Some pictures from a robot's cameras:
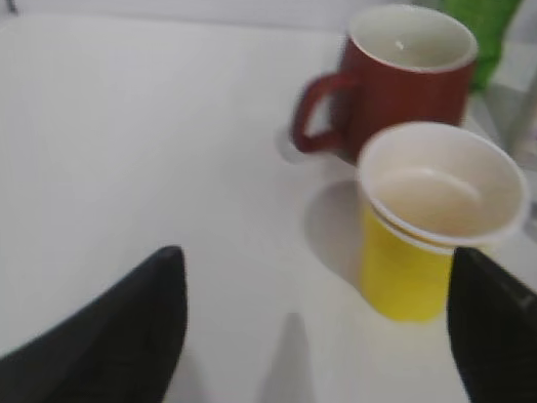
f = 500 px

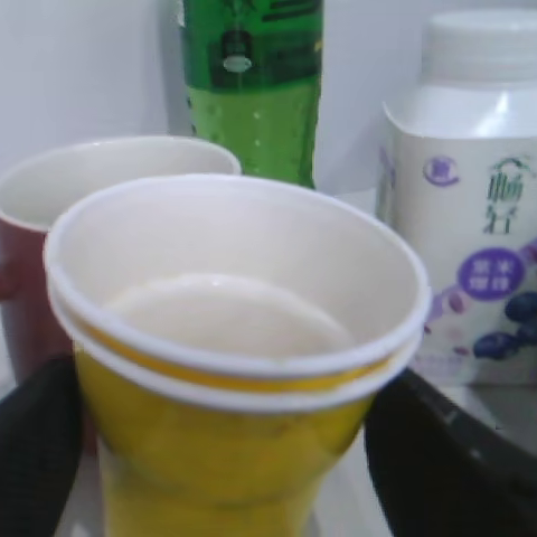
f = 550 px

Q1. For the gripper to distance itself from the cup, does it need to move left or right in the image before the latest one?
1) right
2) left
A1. 2

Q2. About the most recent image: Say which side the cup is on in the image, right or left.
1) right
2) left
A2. 2

